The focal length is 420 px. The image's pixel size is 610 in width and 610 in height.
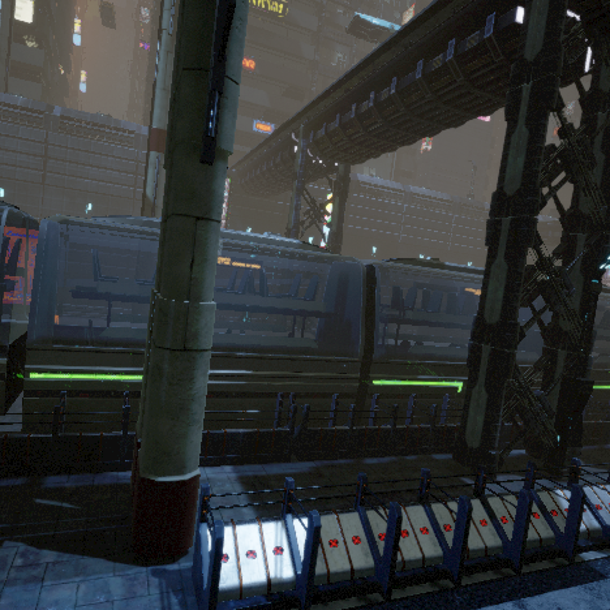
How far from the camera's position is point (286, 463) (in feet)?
30.4

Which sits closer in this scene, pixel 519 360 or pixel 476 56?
pixel 476 56

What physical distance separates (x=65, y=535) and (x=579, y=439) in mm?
11175

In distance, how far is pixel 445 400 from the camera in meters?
12.2

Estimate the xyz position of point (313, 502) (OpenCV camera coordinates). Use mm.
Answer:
(130, 3686, 7848)

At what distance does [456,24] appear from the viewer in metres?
11.6

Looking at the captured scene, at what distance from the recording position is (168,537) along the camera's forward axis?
564 cm

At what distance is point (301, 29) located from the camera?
145 ft

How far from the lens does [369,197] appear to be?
39100 millimetres

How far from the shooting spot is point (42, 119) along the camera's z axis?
28.1 m

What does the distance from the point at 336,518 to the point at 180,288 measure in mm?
4020

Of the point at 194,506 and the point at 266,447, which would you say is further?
the point at 266,447

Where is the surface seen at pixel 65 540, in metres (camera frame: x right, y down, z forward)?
(-3.46, 3.39, 5.83)

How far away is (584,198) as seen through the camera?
1042 cm

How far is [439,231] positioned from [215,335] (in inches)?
1455

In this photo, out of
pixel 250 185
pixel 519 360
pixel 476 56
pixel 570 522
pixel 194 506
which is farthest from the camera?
pixel 250 185

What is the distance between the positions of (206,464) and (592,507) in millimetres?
7365

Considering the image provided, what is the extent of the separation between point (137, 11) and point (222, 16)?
8840 cm

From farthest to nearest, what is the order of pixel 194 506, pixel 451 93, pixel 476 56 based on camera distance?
1. pixel 451 93
2. pixel 476 56
3. pixel 194 506

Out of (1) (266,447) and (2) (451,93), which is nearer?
(1) (266,447)

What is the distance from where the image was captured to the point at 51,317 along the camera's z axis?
10137 millimetres

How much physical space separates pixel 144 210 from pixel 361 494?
1811cm

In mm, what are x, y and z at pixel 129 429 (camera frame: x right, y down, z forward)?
(-4064, 2867, 9401)
